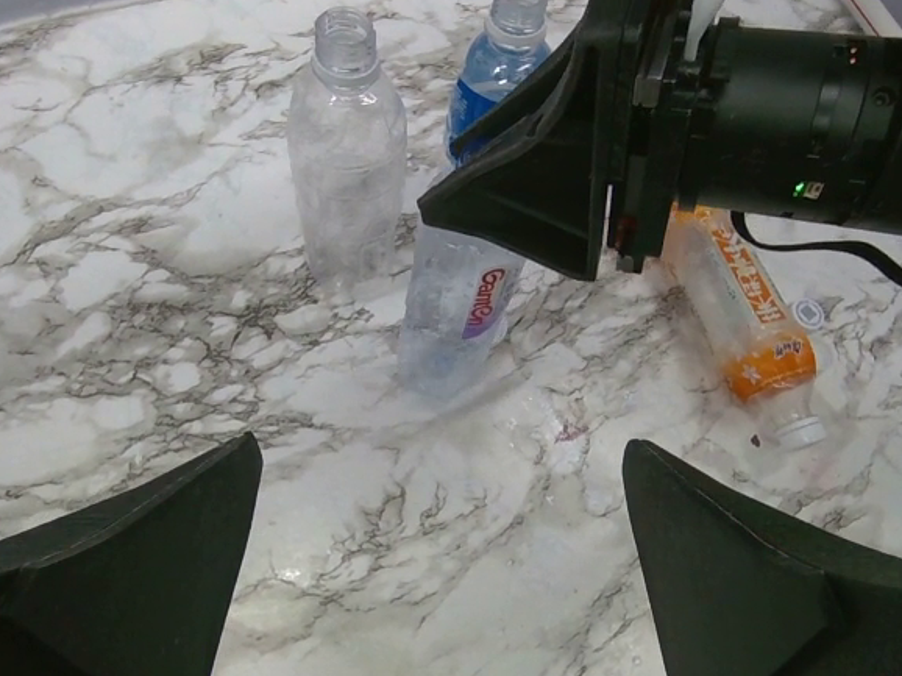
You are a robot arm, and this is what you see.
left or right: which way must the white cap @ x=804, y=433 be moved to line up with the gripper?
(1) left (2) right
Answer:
(1) left
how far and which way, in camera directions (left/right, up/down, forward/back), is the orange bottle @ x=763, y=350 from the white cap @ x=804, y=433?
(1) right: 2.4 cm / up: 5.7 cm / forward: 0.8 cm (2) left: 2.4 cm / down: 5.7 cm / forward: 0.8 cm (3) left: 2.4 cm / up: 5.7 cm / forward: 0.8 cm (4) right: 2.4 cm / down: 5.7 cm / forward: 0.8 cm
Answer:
(3) left: 2.4 cm / up: 5.7 cm / forward: 0.8 cm
